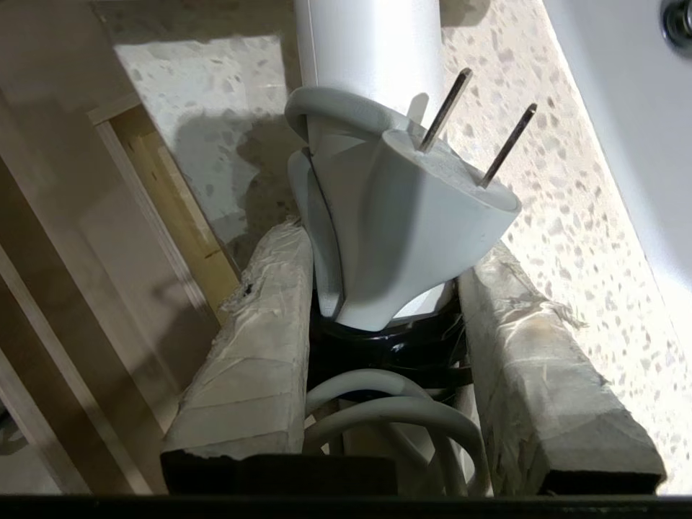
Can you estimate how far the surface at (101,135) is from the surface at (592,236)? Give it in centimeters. about 60.0 cm
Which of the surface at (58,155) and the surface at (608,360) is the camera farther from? the surface at (58,155)
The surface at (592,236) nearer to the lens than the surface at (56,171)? yep
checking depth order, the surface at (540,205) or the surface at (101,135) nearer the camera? the surface at (540,205)
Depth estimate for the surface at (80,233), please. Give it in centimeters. about 62.4 cm
